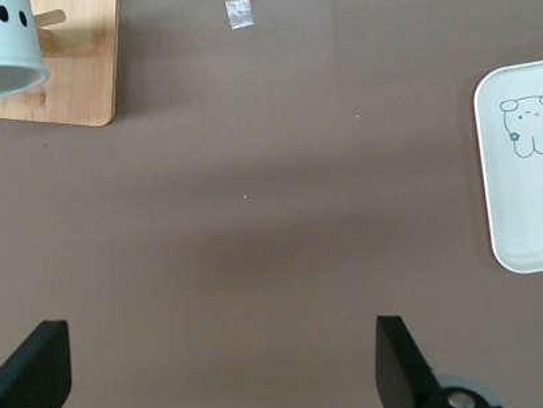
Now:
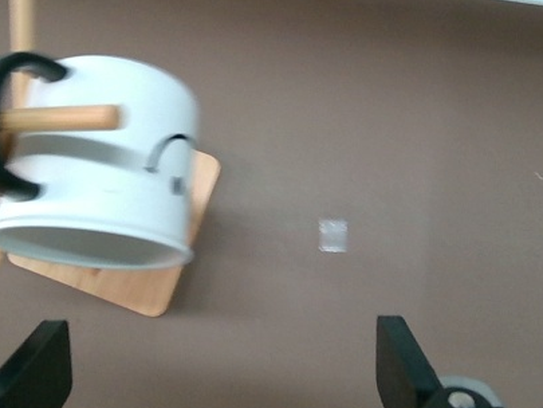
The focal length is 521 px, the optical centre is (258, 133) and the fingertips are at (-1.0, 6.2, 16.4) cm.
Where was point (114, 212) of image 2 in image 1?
out of view
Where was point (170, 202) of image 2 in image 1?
[5, 28]
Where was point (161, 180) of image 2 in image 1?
out of view
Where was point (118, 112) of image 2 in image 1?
out of view
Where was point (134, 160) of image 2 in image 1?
out of view
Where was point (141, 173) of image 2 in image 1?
out of view
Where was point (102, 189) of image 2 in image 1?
out of view
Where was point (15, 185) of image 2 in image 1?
out of view
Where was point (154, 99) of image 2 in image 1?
out of view
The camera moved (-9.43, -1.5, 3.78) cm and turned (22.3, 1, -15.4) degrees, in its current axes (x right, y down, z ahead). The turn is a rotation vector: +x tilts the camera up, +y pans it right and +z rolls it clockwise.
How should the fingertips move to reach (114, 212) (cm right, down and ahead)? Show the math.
In image 1: out of view, so can't triangulate
Depth ≈ 21.7 cm
Right of the camera = (x - centre x) * depth / focal length = (114 - 258) * 21.7 / 521 = -6.0 cm
Down from the camera = (y - centre y) * depth / focal length = (212 - 133) * 21.7 / 521 = 3.3 cm
Offset = (right, down, depth) - fingertips = (-6.0, 3.3, 21.7) - (-1.0, 6.2, 16.4) = (-5.0, -2.9, 5.3) cm
Would the fingertips close on that exact spot? no
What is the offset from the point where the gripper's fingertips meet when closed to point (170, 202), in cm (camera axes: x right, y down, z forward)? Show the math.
In image 1: (5, 28)
Lens distortion: small
With the camera's turn undone = (5, 28) rotated by (-22.3, -1, 15.4) degrees = (10, 167)
Disparity in x = 10 - 170 = -160 px
Pixels from centre = 10 - 258 = -248 px
Depth = (focal length * move right - pixels from centre * move ahead) / disparity = (521 * (-9.43) - (-248) * 3.78) / (-160) = (-4913.03 - (-937.44)) / (-160) = -3975.59 / (-160) = 24.8 cm
Right of the camera = (x - centre x) * depth / focal length = (170 - 258) * 24.8 / 521 = -4.2 cm
Down from the camera = (y - centre y) * depth / focal length = (202 - 133) * 24.8 / 521 = 3.3 cm
Offset = (right, down, depth) - fingertips = (-4.2, 3.3, 24.8) - (-1.0, 6.2, 16.4) = (-3.2, -2.9, 8.4) cm
Would the fingertips close on that exact spot? no
